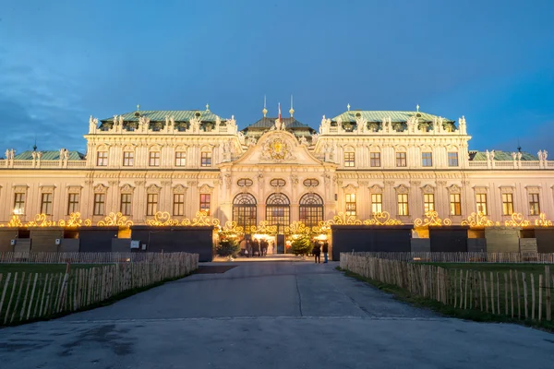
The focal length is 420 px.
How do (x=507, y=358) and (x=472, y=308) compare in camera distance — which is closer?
(x=507, y=358)

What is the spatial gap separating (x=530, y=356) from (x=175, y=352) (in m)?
6.08

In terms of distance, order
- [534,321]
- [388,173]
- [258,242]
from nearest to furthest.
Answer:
1. [534,321]
2. [258,242]
3. [388,173]

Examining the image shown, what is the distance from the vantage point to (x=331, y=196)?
170 feet

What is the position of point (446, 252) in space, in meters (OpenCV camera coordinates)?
(15.34, 6.15, 38.44)

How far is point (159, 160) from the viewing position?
184 feet

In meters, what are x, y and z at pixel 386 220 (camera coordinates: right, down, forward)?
(13.60, 4.53, 52.75)

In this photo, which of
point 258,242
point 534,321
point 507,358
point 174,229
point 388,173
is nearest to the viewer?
point 507,358

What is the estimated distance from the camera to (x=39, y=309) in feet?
40.1

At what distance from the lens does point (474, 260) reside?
3619 cm

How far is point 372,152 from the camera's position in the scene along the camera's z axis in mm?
56469

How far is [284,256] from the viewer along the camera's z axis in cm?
4334

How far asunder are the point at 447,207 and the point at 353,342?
166 ft

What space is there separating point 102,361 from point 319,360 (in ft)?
11.6

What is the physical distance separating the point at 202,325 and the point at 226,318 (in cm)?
106

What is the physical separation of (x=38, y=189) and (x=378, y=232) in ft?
142

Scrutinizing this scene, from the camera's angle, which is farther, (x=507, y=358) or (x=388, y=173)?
(x=388, y=173)

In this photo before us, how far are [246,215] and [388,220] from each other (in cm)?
1757

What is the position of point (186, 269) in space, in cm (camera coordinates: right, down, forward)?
(-544, 511, 2541)

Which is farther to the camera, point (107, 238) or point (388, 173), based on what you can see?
point (388, 173)

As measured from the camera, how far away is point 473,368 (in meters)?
6.58

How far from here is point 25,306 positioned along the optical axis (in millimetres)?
12008

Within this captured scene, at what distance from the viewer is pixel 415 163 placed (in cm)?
5581
